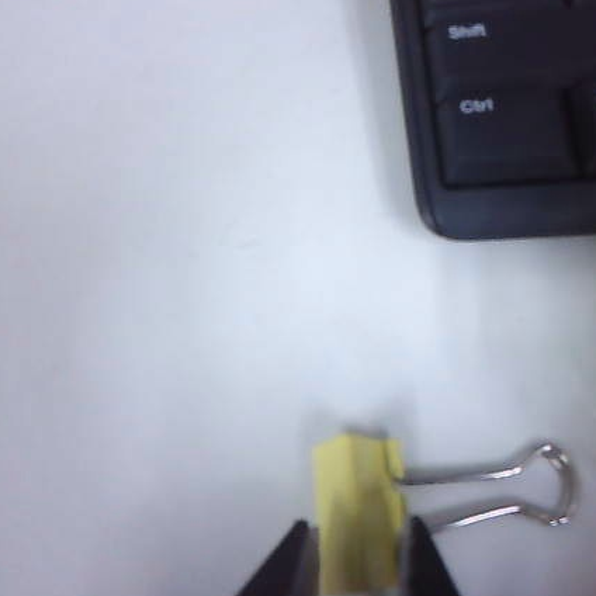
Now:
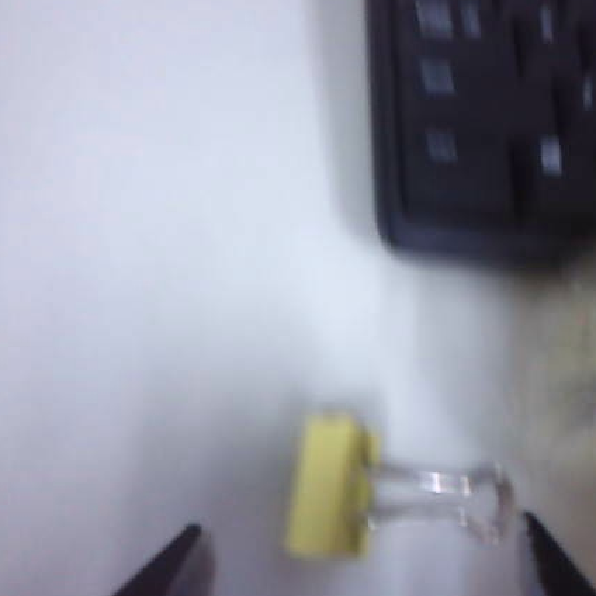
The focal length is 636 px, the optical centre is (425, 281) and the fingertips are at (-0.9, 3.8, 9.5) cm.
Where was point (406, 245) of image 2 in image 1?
[452, 228]
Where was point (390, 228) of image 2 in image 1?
[432, 212]
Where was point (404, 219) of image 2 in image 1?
[445, 198]
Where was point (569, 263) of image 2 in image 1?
out of view
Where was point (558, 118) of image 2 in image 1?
out of view
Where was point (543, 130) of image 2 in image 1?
out of view
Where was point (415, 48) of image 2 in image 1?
out of view
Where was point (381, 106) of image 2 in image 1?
[409, 67]
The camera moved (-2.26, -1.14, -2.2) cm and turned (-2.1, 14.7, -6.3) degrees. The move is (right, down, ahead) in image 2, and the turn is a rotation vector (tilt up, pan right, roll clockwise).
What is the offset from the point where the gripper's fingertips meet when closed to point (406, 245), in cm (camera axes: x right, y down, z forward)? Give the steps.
Same point in image 1: (452, 228)
Lens distortion: small
Without the rotation = (452, 228) rotated by (2.1, -14.7, 6.3) degrees = (294, 197)
Disparity in x = 294 - 406 = -112 px
Pixels from centre = 294 - 425 = -131 px
Depth = (focal length · move right - pixels from centre · move ahead) / disparity = (636 · (-2.26) - (-131) · (-2.2)) / (-112) = (-1437.36 - 288.2) / (-112) = -1725.56 / (-112) = 15.4 cm
Right of the camera = (x - centre x) · depth / focal length = (406 - 425) · 15.4 / 636 = -0.5 cm
Down from the camera = (y - centre y) · depth / focal length = (245 - 281) · 15.4 / 636 = -0.9 cm
From the fingertips = (right, down, depth) - fingertips = (-0.5, -0.9, 15.4) - (-0.9, 3.8, 9.5) = (0.4, -4.7, 5.9) cm
Would the fingertips close on that exact spot? no
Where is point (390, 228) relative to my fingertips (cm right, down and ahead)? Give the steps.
Same point in image 1: (432, 212)
Lens distortion: small
Without the rotation = (432, 212) rotated by (2.1, -14.7, 6.3) degrees = (275, 178)
Disparity in x = 275 - 390 = -115 px
Pixels from centre = 275 - 425 = -150 px
Depth = (focal length · move right - pixels from centre · move ahead) / disparity = (636 · (-2.26) - (-150) · (-2.2)) / (-115) = (-1437.36 - 330) / (-115) = -1767.36 / (-115) = 15.4 cm
Right of the camera = (x - centre x) · depth / focal length = (390 - 425) · 15.4 / 636 = -0.8 cm
Down from the camera = (y - centre y) · depth / focal length = (228 - 281) · 15.4 / 636 = -1.3 cm
From the fingertips = (right, down, depth) - fingertips = (-0.8, -1.3, 15.4) - (-0.9, 3.8, 9.5) = (0.1, -5.1, 5.9) cm
Would the fingertips close on that exact spot? no
